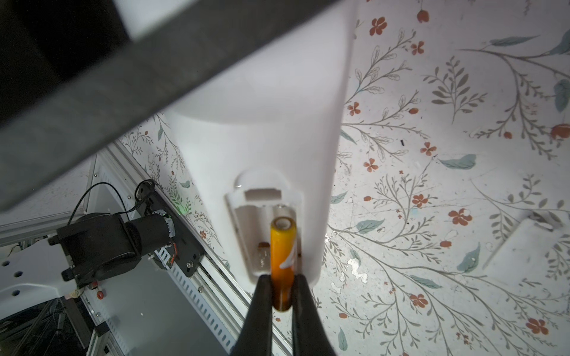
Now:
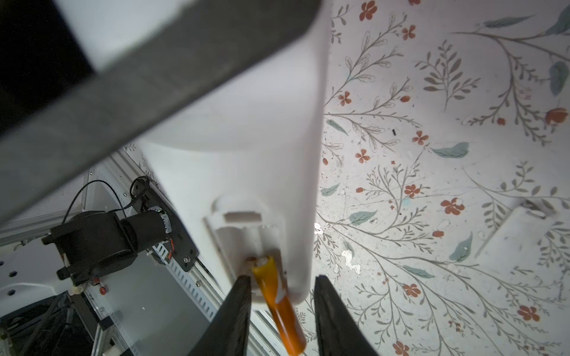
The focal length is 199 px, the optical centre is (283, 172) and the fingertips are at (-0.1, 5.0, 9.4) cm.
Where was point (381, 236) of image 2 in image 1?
[388, 245]
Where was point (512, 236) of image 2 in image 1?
[520, 248]
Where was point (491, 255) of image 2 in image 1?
[499, 266]
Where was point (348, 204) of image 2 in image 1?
[355, 213]
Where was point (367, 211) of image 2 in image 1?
[375, 219]
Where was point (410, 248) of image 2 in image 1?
[418, 257]
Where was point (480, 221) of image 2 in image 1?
[488, 232]
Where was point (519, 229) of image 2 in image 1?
[527, 241]
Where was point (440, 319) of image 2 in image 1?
[447, 331]
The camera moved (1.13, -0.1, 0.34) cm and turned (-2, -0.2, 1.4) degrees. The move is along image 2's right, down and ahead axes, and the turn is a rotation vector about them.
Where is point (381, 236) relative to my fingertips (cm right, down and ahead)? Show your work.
In image 1: (388, 245)
Lens distortion: small
Without the rotation = (388, 245) rotated by (2, 0.2, -1.4) degrees = (389, 235)
Shift in x = 389 - 381 = 8 px, too small to triangulate
Estimated depth: about 22.3 cm
Right of the camera: about 11.0 cm
Down from the camera: about 6.7 cm
From the fingertips = (right, down, depth) - fingertips = (11.0, 6.7, 22.3) - (-0.1, 5.0, 9.4) = (11.1, 1.7, 12.9) cm
Between the fingers? no
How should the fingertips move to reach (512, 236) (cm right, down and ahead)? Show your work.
In image 1: (520, 248)
Lens distortion: small
Without the rotation = (520, 248) rotated by (2, 0.2, -1.4) degrees = (520, 235)
Shift in x = 520 - 512 = 8 px, too small to triangulate
Estimated depth: about 16.8 cm
Right of the camera: about 19.4 cm
Down from the camera: about 5.1 cm
From the fingertips = (right, down, depth) - fingertips = (19.4, 5.1, 16.8) - (-0.1, 5.0, 9.4) = (19.5, 0.1, 7.4) cm
Between the fingers? no
